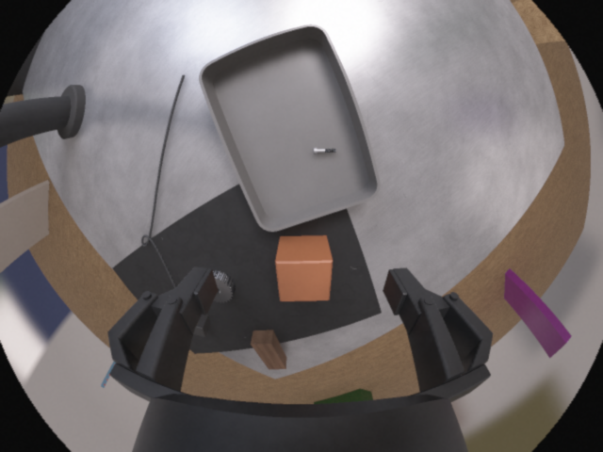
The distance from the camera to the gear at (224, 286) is 231 millimetres.
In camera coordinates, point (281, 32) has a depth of 109 millimetres.
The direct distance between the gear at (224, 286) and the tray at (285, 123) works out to 199 millimetres.
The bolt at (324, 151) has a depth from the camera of 173 millimetres.
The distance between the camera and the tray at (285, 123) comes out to 167 millimetres.
